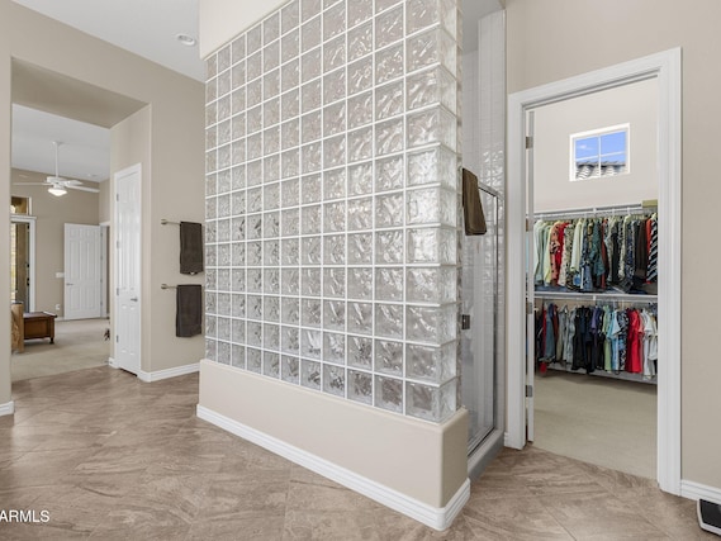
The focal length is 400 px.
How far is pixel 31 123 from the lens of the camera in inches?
215

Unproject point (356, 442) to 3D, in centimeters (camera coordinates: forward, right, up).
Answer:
(198, -2, -86)

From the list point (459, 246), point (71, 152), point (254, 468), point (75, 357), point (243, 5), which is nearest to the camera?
point (459, 246)

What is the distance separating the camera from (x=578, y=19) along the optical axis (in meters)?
2.20

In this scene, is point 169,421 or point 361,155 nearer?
point 361,155

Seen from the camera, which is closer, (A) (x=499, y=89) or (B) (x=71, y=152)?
(A) (x=499, y=89)

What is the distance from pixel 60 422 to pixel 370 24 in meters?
3.34

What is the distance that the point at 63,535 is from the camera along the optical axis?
1.65m

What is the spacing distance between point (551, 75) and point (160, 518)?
3053 mm

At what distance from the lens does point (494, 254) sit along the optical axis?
8.15 ft

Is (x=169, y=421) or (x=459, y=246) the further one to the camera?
(x=169, y=421)

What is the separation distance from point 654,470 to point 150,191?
4.51 metres

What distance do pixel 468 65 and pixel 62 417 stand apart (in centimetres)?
393

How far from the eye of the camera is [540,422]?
9.46 feet

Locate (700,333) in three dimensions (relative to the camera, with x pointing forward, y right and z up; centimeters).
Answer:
(185, 160, -30)

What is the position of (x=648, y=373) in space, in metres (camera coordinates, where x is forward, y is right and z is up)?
(3.60, 2.63, -0.94)

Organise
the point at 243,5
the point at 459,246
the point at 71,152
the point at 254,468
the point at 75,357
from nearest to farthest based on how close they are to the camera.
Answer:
1. the point at 459,246
2. the point at 254,468
3. the point at 243,5
4. the point at 75,357
5. the point at 71,152

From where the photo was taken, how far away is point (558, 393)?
357cm

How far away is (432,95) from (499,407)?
189 centimetres

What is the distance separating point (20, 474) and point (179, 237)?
249cm

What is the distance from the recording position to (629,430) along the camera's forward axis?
273 centimetres

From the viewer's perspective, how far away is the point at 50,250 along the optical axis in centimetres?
809

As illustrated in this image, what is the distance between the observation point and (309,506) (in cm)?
185
